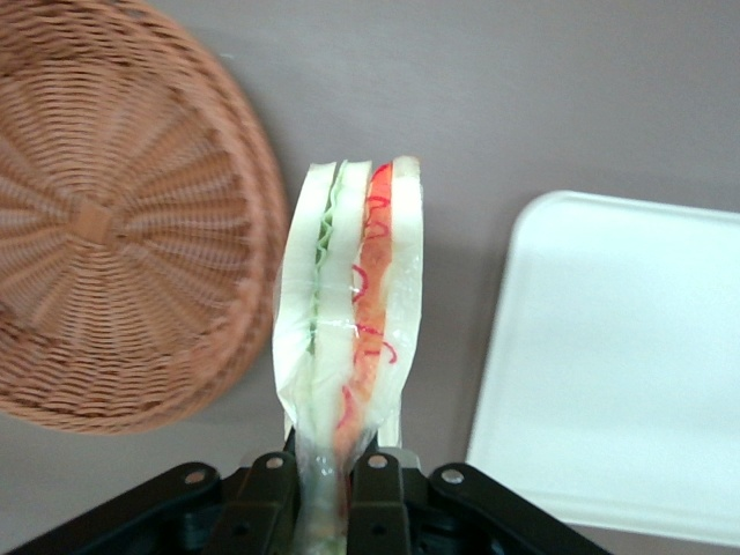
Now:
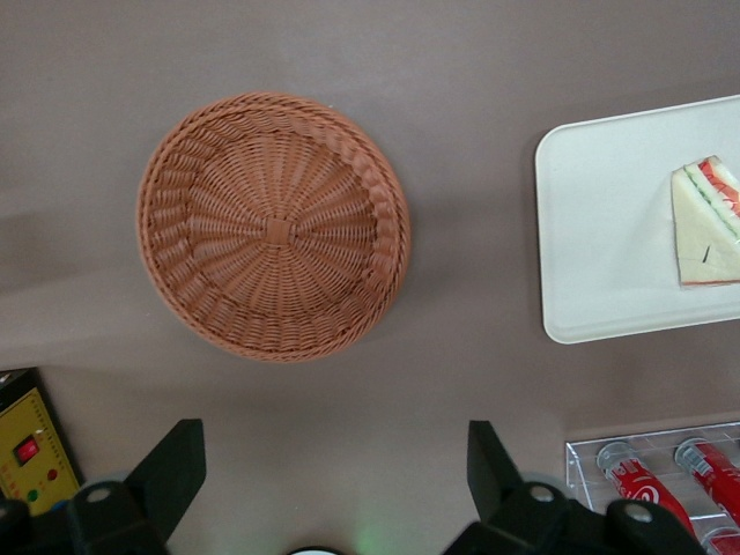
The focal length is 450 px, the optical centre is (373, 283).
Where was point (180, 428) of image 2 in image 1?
on the gripper
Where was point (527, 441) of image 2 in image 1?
out of view
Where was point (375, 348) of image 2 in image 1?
[212, 434]
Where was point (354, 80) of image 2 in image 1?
[271, 25]
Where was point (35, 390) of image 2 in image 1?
out of view
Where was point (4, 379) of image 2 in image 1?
out of view
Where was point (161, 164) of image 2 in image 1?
out of view
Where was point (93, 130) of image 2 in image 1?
out of view
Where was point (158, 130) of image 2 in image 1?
out of view
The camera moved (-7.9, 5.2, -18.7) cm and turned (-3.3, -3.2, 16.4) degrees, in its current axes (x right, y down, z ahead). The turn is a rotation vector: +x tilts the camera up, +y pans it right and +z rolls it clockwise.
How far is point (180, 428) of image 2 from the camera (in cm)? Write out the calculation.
In image 1: it moves with the camera, so can't triangulate
Depth: about 13.8 cm
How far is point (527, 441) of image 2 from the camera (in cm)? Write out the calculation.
In image 1: out of view, so can't triangulate
Depth: about 62.3 cm
